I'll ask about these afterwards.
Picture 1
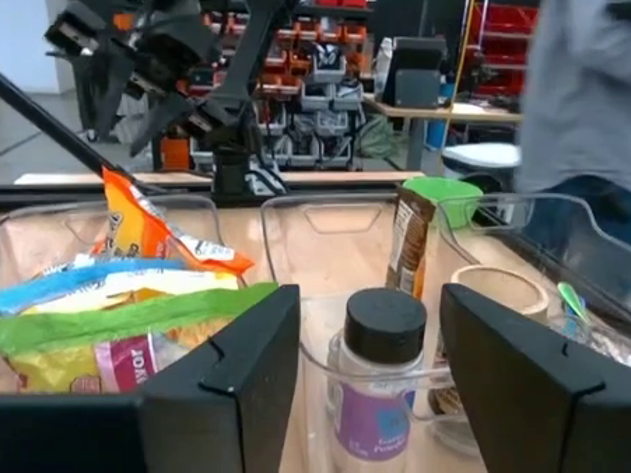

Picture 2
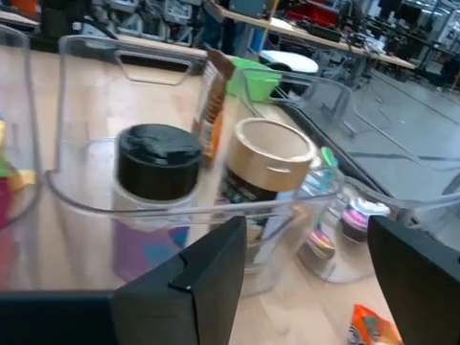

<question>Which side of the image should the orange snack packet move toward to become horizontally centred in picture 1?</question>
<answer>right</answer>
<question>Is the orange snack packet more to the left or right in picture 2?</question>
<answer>right</answer>
